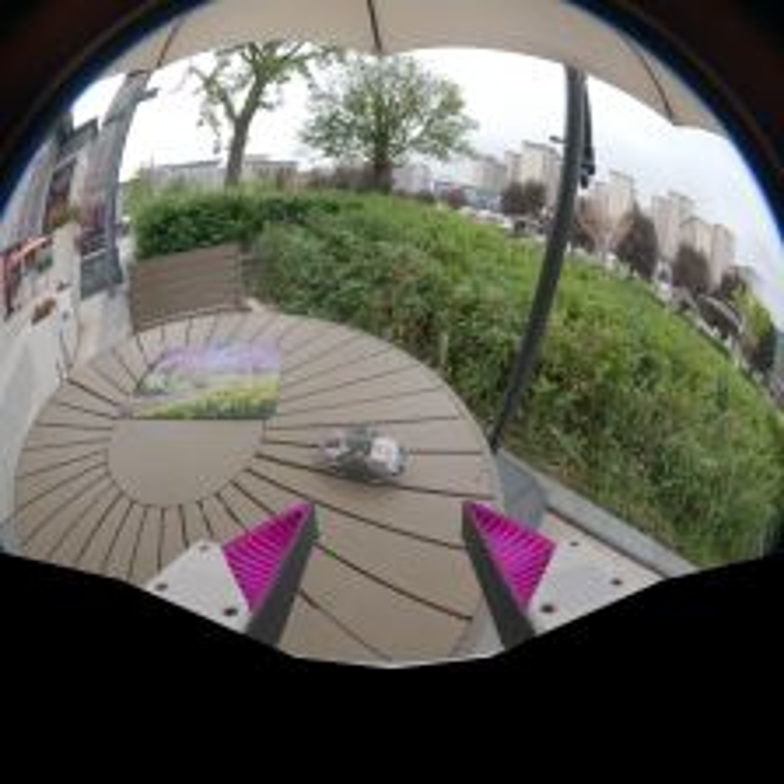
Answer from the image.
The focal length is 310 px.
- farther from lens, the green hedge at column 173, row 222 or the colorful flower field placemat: the green hedge
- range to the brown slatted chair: 954 mm
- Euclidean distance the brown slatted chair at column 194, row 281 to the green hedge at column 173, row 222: 2553 mm
